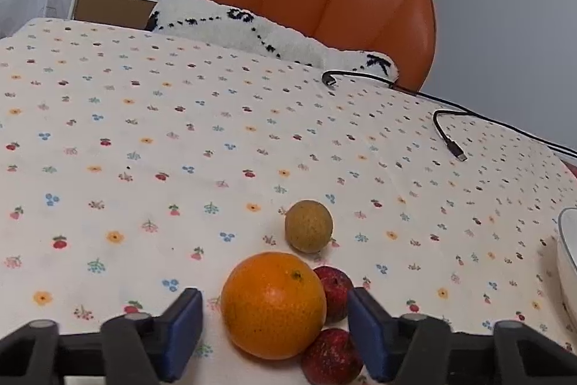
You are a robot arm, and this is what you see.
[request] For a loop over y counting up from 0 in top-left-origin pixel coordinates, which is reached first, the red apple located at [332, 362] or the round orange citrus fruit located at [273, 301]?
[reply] the round orange citrus fruit
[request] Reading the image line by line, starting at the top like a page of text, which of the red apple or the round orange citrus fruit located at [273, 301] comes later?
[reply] the red apple
